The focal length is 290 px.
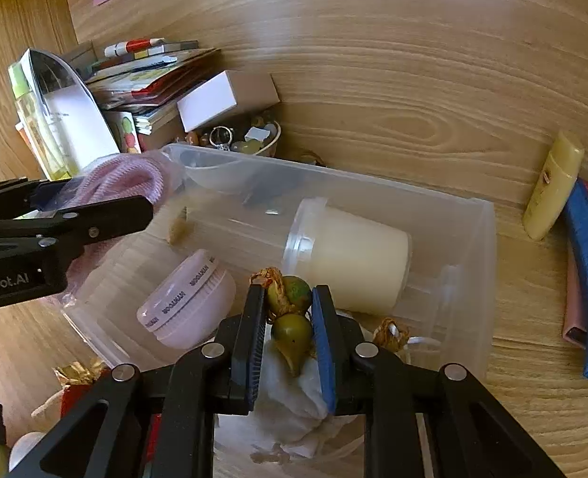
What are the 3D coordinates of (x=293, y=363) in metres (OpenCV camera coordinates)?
(0.000, 0.047, 0.104)

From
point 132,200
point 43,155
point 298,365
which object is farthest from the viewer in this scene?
point 43,155

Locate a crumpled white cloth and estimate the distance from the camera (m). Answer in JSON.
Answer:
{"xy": [290, 409], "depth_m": 0.098}

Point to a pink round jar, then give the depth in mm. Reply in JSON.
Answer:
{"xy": [189, 301], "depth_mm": 139}

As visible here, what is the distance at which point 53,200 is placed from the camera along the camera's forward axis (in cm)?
13.6

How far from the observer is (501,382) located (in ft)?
0.449

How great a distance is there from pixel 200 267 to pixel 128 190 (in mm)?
57

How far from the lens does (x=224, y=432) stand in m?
0.093

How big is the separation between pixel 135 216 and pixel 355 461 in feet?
0.571

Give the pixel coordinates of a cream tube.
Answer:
(552, 185)

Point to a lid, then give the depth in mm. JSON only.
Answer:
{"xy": [299, 244], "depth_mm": 151}

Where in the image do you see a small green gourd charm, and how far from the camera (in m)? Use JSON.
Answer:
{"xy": [290, 334], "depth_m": 0.105}

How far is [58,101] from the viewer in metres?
0.233

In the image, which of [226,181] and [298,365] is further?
[226,181]

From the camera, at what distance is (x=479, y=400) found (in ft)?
0.179

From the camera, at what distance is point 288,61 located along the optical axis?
24.5 cm

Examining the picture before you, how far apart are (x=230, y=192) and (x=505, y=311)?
0.241 metres

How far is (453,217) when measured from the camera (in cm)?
15.3

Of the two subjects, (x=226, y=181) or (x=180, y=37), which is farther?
(x=180, y=37)

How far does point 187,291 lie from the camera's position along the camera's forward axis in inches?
5.50

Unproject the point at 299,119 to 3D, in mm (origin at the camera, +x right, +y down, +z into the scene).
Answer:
(6, -123, 286)

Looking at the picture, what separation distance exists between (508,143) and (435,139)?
7.5 centimetres
